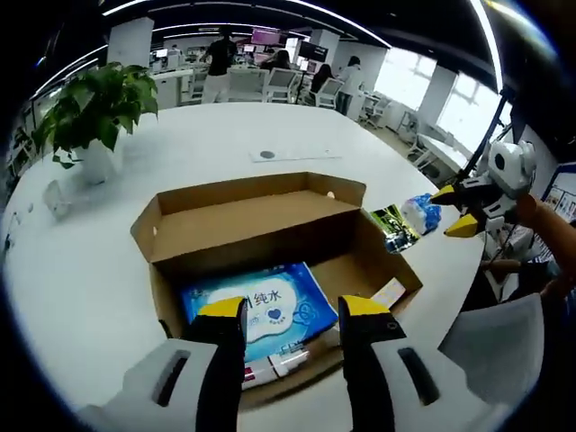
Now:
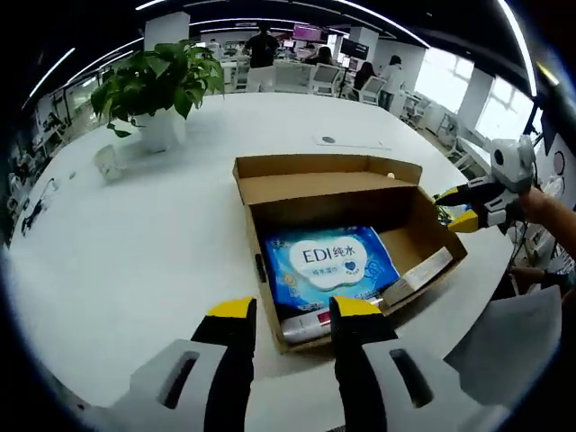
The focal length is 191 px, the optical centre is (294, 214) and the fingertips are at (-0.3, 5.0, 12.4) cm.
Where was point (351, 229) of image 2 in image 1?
[278, 269]
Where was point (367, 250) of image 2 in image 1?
[297, 291]
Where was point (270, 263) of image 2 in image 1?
[186, 317]
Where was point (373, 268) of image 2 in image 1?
[306, 312]
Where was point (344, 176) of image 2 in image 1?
[278, 200]
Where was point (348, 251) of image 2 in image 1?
[273, 297]
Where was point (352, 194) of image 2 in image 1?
[276, 233]
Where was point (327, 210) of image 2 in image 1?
[247, 253]
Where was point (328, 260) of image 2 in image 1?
[249, 310]
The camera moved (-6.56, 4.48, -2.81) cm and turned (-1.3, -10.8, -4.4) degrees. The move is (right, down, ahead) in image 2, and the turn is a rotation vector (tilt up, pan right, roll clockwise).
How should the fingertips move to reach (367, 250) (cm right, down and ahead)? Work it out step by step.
In image 1: (297, 291)
Lens distortion: too large to triangulate
Depth by eye ≈ 26.0 cm
Right of the camera ≈ 10.7 cm
Down from the camera ≈ 5.3 cm
From the fingertips = (right, down, depth) - fingertips = (10.7, 5.3, 26.0) - (-0.3, 5.0, 12.4) = (11.0, 0.3, 13.6) cm
Between the fingers? no
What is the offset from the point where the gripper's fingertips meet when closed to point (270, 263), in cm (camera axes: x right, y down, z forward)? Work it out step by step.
In image 1: (186, 317)
Lens distortion: too large to triangulate
Depth by eye ≈ 21.3 cm
Right of the camera = (x - centre x) × depth / focal length = (270 - 294) × 21.3 / 191 = -2.7 cm
Down from the camera = (y - centre y) × depth / focal length = (263 - 214) × 21.3 / 191 = 5.5 cm
From the fingertips = (right, down, depth) - fingertips = (-2.7, 5.5, 21.3) - (-0.3, 5.0, 12.4) = (-2.4, 0.5, 8.9) cm
Between the fingers? no
